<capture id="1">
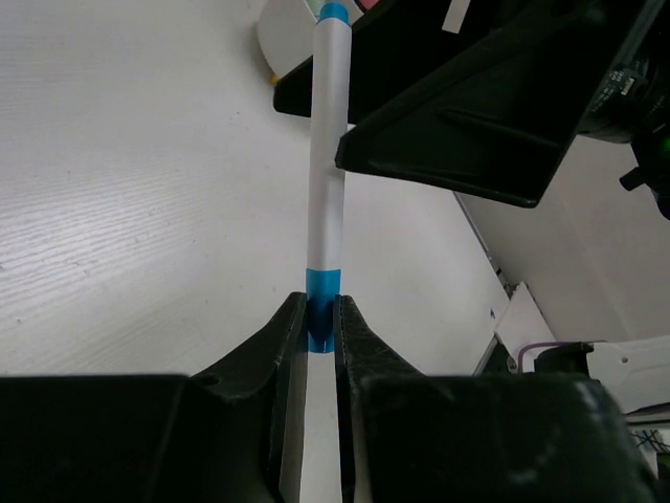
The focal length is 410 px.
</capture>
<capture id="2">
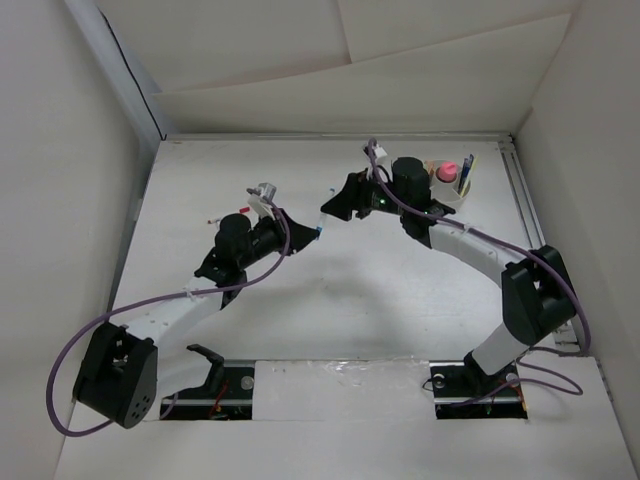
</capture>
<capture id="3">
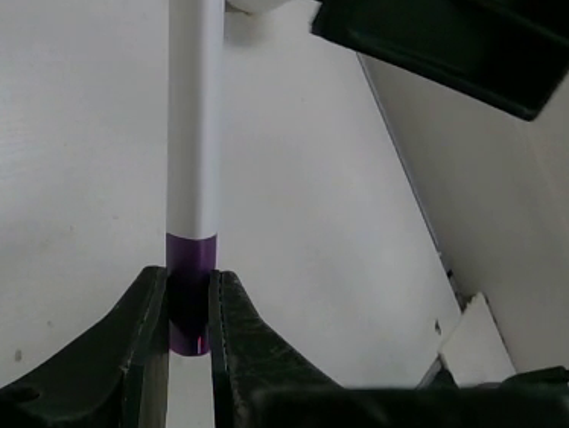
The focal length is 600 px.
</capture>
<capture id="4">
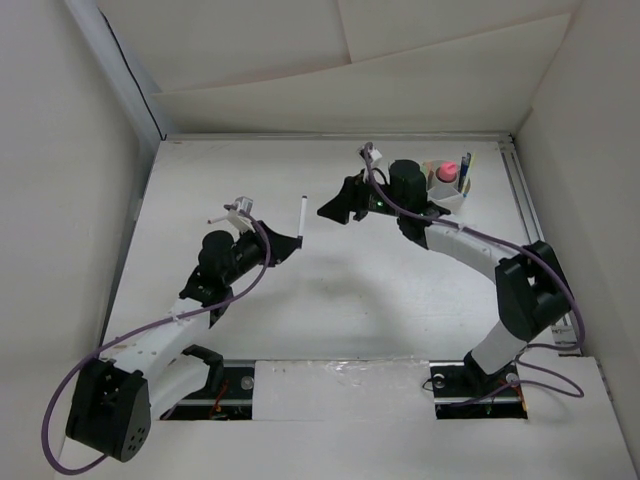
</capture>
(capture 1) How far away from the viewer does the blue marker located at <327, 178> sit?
14.0 centimetres
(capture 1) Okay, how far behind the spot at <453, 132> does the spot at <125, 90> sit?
19.5 centimetres
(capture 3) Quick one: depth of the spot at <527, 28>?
18.5 centimetres
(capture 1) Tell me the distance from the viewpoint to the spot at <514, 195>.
15.0 centimetres
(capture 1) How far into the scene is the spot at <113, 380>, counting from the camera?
3.4 centimetres
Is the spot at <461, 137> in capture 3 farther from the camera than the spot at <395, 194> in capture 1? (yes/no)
Yes
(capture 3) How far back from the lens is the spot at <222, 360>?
8.8 centimetres
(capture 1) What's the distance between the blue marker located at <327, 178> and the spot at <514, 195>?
6.9 centimetres
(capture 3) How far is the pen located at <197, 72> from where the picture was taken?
13.4 centimetres
